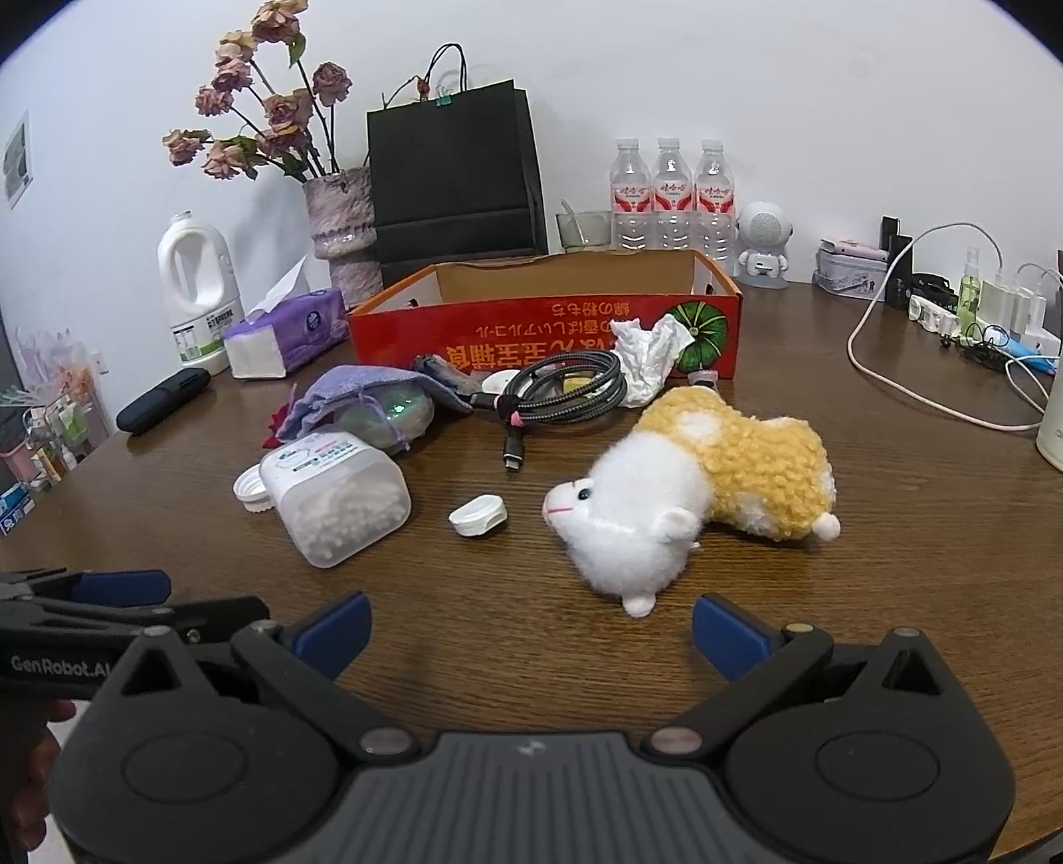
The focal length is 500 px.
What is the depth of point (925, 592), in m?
0.178
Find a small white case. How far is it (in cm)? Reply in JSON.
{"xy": [477, 516], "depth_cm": 24.4}
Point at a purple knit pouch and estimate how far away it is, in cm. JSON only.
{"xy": [359, 393], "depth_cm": 27.7}
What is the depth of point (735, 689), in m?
0.068
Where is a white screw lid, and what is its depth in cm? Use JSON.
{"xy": [251, 490], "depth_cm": 28.5}
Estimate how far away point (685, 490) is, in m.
0.194
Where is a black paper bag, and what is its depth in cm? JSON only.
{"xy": [459, 173], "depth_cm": 62.4}
